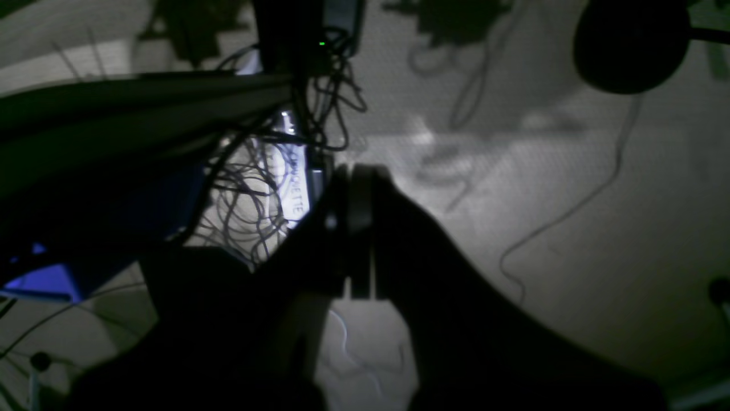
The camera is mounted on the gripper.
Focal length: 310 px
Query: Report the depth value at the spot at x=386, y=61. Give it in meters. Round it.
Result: 0.58 metres
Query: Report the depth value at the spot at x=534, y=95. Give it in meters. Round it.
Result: 0.59 metres
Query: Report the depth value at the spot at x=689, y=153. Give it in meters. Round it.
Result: 0.62 metres
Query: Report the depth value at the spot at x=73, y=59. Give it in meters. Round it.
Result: 0.58 metres
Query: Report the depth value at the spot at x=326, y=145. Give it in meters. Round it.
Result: 0.65 metres
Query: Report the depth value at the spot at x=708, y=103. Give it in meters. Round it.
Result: 0.58 metres
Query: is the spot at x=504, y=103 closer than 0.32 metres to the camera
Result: No
